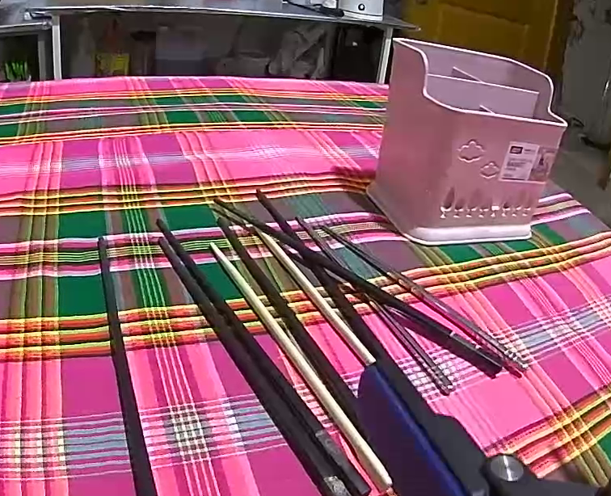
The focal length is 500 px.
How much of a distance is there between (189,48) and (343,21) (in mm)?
557

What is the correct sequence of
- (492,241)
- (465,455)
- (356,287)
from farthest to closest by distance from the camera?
(492,241) > (356,287) > (465,455)

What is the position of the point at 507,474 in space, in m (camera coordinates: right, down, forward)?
(0.039, 0.040, 0.078)

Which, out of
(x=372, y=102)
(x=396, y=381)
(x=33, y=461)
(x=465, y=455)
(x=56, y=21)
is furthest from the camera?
(x=56, y=21)

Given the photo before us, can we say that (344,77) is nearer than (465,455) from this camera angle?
No

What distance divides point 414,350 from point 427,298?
0.049 metres

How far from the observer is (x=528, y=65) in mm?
1940

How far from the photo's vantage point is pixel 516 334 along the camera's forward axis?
0.318 metres

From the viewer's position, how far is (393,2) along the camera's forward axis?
142.6cm

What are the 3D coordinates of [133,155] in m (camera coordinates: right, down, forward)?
(-0.155, -0.085, 0.428)

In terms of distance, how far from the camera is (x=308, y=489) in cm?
20.2

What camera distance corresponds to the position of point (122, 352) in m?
0.241

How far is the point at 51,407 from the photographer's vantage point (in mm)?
203

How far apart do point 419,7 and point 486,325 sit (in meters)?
1.542

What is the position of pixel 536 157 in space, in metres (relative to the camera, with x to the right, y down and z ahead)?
(0.200, -0.072, 0.386)

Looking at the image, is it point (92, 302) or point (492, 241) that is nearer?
point (92, 302)

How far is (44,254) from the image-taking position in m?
0.290

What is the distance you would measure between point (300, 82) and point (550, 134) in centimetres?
45.7

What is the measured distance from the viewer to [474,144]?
355 mm

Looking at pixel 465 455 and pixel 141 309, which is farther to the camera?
pixel 141 309

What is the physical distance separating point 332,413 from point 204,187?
0.758ft

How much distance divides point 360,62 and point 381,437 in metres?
1.801

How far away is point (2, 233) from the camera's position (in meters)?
0.297
